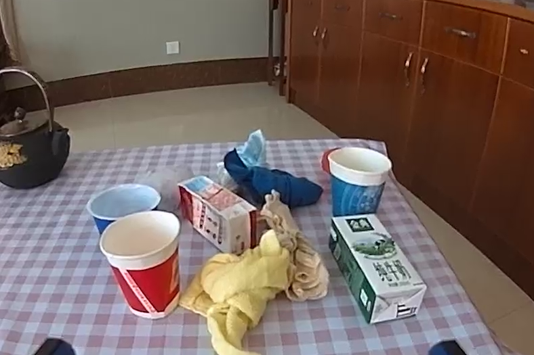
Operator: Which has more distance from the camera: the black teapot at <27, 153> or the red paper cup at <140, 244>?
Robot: The black teapot.
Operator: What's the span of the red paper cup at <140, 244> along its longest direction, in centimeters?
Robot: 9.6 centimeters.
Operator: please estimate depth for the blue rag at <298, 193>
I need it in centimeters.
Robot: 51.9 centimeters.
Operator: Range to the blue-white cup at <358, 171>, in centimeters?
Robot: 44.2 centimeters.
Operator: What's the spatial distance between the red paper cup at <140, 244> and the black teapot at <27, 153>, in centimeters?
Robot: 34.3 centimeters.
